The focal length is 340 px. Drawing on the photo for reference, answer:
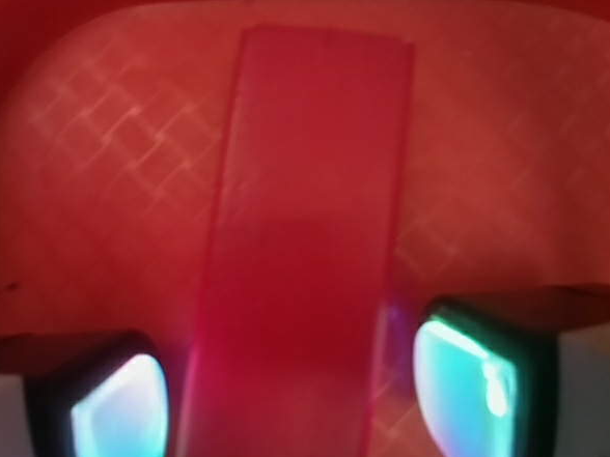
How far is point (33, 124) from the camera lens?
72 mm

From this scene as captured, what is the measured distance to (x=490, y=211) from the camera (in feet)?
0.239

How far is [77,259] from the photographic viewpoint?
71mm

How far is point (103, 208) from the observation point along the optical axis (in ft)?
0.236

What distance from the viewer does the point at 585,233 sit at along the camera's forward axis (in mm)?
73

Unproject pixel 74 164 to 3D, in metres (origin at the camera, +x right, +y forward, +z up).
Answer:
(-0.051, 0.072, 0.014)

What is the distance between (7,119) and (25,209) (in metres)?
0.022

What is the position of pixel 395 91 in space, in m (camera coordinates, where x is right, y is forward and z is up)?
(0.016, 0.061, 0.025)

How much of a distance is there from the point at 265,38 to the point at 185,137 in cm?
2.7

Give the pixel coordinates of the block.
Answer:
(300, 255)

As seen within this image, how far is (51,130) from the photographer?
2.85 inches

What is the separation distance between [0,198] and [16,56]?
1.29 inches

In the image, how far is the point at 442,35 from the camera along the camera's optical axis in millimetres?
74

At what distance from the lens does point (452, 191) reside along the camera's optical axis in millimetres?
73
